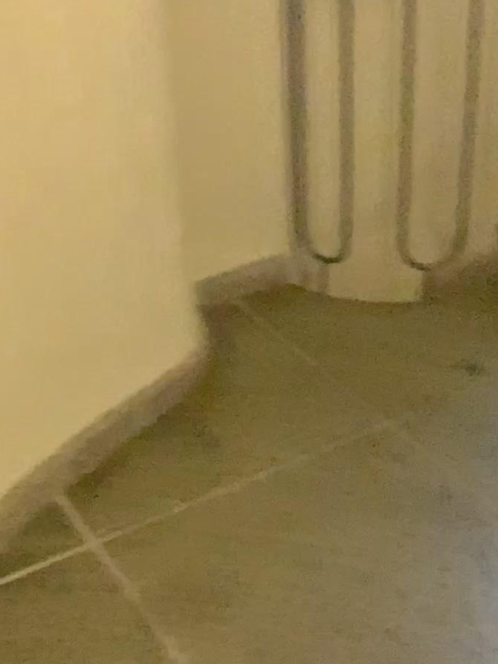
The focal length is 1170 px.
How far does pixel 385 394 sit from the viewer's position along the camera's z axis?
2.53m

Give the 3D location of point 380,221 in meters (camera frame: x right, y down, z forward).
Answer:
(0.33, -0.28, 2.99)

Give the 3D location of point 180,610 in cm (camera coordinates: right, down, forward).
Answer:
(-12, 48, 200)

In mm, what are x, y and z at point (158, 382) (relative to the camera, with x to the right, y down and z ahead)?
(-190, 106, 2430)

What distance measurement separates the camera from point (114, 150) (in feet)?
7.02

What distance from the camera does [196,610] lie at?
1.99 metres

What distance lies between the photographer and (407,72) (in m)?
2.88

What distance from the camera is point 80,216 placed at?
2.12 meters

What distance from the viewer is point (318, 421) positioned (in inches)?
96.5

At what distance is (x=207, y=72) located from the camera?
2604mm

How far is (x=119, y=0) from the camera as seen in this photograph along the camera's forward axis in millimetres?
2044

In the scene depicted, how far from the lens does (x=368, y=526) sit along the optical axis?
7.08ft
